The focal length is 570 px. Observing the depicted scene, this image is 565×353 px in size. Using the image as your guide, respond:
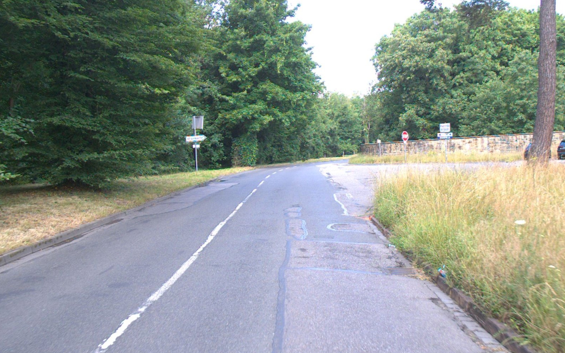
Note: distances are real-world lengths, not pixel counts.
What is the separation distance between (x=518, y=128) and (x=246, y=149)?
26642mm

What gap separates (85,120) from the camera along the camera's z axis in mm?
18557

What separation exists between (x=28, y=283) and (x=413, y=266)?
5275mm

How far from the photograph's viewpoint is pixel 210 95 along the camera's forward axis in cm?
5689

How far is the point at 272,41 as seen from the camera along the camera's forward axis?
54.4 m

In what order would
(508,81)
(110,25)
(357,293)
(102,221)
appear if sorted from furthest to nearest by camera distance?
(508,81) → (110,25) → (102,221) → (357,293)

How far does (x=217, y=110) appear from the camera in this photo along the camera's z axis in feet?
185

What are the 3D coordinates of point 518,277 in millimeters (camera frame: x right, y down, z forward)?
(2101, 857, 5058)

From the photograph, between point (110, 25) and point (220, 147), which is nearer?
point (110, 25)

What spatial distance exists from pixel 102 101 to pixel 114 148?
204cm

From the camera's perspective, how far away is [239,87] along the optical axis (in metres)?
56.4

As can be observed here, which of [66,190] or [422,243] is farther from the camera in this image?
[66,190]

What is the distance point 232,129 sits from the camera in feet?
202

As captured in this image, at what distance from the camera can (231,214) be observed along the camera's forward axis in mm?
14098

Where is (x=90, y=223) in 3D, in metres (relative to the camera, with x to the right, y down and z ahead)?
(-4.56, 1.07, 13.79)

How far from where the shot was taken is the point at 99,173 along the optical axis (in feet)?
63.3

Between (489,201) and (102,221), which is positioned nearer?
(489,201)

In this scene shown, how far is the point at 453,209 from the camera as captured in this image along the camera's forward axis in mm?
8065

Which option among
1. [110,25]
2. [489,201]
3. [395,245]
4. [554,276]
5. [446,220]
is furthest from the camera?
[110,25]

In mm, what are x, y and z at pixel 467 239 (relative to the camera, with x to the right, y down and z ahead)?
(2110, 683, 6479)

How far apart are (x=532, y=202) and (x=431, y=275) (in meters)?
1.63

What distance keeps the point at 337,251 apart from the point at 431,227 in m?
1.75

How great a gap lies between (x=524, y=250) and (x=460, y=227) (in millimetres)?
1819
